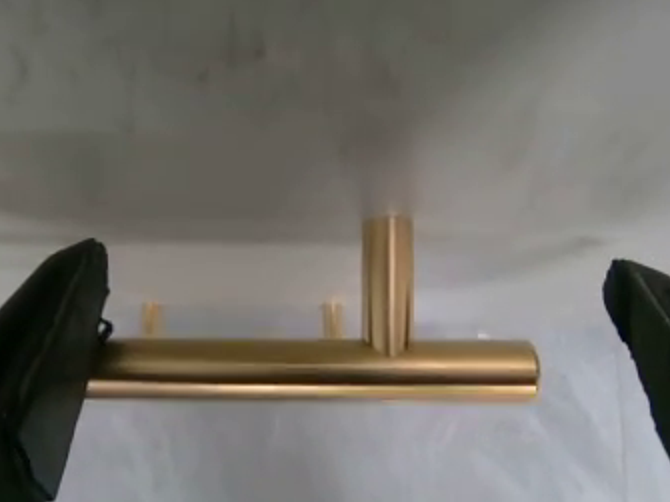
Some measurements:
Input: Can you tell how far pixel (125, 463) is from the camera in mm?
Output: 524
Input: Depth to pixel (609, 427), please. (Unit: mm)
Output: 564
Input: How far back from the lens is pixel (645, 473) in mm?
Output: 559
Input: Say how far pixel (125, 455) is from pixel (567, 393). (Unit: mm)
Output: 380
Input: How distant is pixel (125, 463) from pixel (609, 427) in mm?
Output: 414
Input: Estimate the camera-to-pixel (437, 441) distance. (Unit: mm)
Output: 551
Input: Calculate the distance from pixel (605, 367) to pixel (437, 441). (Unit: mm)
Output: 162
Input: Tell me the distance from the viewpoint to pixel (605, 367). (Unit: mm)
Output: 572
